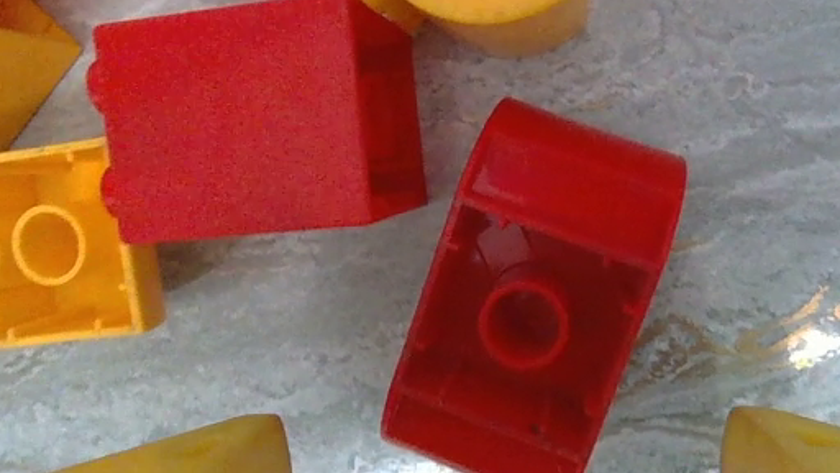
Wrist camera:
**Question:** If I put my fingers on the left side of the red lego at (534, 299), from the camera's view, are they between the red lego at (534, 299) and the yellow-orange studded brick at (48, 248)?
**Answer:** Yes

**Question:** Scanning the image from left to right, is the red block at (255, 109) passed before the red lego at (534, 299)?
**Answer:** Yes

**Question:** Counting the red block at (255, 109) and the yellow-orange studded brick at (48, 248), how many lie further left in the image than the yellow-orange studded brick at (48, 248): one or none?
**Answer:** None

